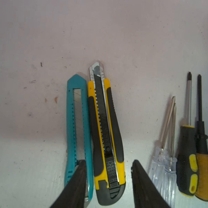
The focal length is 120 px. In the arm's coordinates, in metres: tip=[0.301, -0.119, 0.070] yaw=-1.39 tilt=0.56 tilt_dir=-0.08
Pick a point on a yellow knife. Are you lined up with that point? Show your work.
Yellow knife: pixel (106, 134)
Spot straight below the gripper: (101, 150)
Offset right in the image ≈ 0.007 m
Offset up in the image ≈ 0.017 m
Image right, in the arm's axes = (cos(yaw), sin(yaw)) = (cos(-1.39), sin(-1.39)) = (0.180, -0.984)
Image up, in the arm's axes = (-sin(yaw), cos(yaw)) = (0.984, 0.180)
Move = offset right * image right + offset up * image up = 0.007 * (0.180, -0.984) + 0.017 * (0.984, 0.180) = (0.018, -0.004) m
Target = tip + move = (0.301, -0.119) + (0.018, -0.004) = (0.319, -0.123) m
Distance to move = sqrt(0.018^2 + (-0.004)^2) = 0.018 m
Lined up (within 0.02 m)? 0.018 < 0.02, so yes
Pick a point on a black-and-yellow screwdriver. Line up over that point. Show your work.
Black-and-yellow screwdriver: pixel (186, 162)
Spot straight below the gripper: (101, 150)
Offset right in the image ≈ 0.111 m
Offset up in the image ≈ -0.018 m
Image right, in the arm's axes = (cos(yaw), sin(yaw)) = (cos(-1.39), sin(-1.39)) = (0.180, -0.984)
Image up, in the arm's axes = (-sin(yaw), cos(yaw)) = (0.984, 0.180)
Move = offset right * image right + offset up * image up = 0.111 * (0.180, -0.984) + (-0.018) * (0.984, 0.180) = (0.002, -0.112) m
Target = tip + move = (0.301, -0.119) + (0.002, -0.112) = (0.303, -0.231) m
Distance to move = sqrt(0.002^2 + (-0.112)^2) = 0.112 m
Lined up before moving (within 0.02 m)? 0.112 >= 0.02, so no
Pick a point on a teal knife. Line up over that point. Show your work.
Teal knife: pixel (78, 117)
Spot straight below the gripper: (101, 150)
Offset right in the image ≈ -0.028 m
Offset up in the image ≈ 0.038 m
Image right, in the arm's axes = (cos(yaw), sin(yaw)) = (cos(-1.39), sin(-1.39)) = (0.180, -0.984)
Image up, in the arm's axes = (-sin(yaw), cos(yaw)) = (0.984, 0.180)
Move = offset right * image right + offset up * image up = -0.028 * (0.180, -0.984) + 0.038 * (0.984, 0.180) = (0.032, 0.034) m
Target = tip + move = (0.301, -0.119) + (0.032, 0.034) = (0.333, -0.085) m
Distance to move = sqrt(0.032^2 + 0.034^2) = 0.047 m
Lined up before moving (within 0.02 m)? 0.047 >= 0.02, so no
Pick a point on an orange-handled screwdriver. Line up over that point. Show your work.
Orange-handled screwdriver: pixel (202, 171)
Spot straight below the gripper: (101, 150)
Offset right in the image ≈ 0.134 m
Offset up in the image ≈ -0.032 m
Image right, in the arm's axes = (cos(yaw), sin(yaw)) = (cos(-1.39), sin(-1.39)) = (0.180, -0.984)
Image up, in the arm's axes = (-sin(yaw), cos(yaw)) = (0.984, 0.180)
Move = offset right * image right + offset up * image up = 0.134 * (0.180, -0.984) + (-0.032) * (0.984, 0.180) = (-0.007, -0.138) m
Target = tip + move = (0.301, -0.119) + (-0.007, -0.138) = (0.294, -0.257) m
Distance to move = sqrt((-0.007)^2 + (-0.138)^2) = 0.138 m
Lined up before moving (within 0.02 m)? 0.138 >= 0.02, so no
